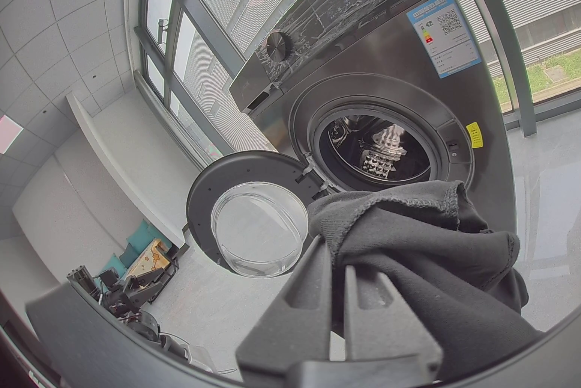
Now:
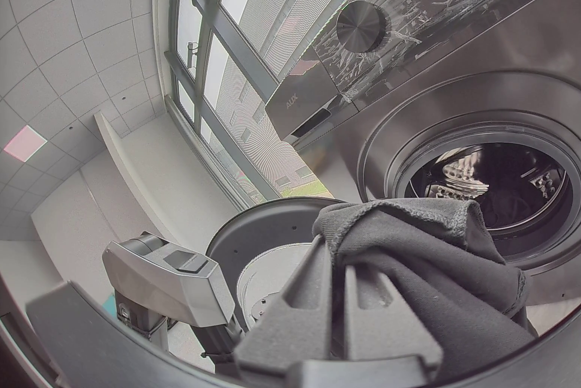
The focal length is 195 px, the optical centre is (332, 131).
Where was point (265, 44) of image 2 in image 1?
[232, 20]
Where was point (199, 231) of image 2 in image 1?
[175, 209]
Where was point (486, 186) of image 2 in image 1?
[404, 152]
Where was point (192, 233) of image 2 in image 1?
[170, 210]
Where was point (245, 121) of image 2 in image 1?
[213, 94]
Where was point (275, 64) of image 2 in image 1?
[242, 40]
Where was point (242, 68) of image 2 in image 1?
[210, 45]
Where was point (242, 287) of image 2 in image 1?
[214, 217]
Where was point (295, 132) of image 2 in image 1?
[249, 106]
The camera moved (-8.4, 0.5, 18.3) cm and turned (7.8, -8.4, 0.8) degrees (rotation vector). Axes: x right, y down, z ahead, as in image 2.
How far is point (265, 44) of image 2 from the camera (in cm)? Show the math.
In image 1: (232, 20)
Lens distortion: too large to triangulate
Depth ≈ 124.7 cm
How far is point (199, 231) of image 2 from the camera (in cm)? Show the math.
In image 1: (175, 209)
Lens distortion: too large to triangulate
Depth ≈ 256.4 cm
